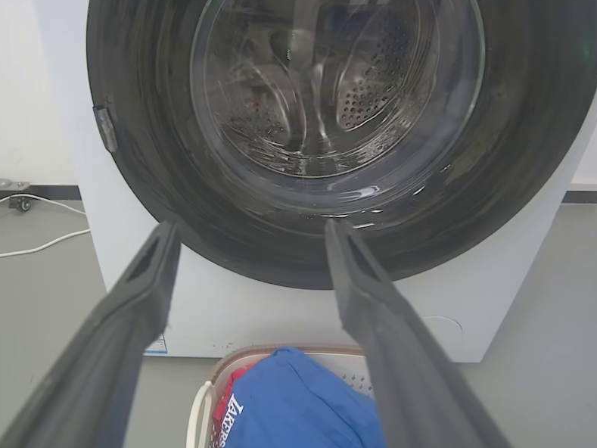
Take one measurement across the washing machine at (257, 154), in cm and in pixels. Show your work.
Real span ≈ 60.0 cm
Edges: (71, 154), (581, 154)
Span in the image = 581 - 71 = 510 px
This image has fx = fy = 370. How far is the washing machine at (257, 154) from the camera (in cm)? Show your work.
Depth = focal length · real span / span in the image = 370 · 60.0 / 510 = 43.5 cm
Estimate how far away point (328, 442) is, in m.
0.429
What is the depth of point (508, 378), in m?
0.630
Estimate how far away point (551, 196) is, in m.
0.450
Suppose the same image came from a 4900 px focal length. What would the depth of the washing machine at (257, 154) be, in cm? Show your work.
Depth = focal length · real span / span in the image = 4900 · 60.0 / 510 = 576.5 cm
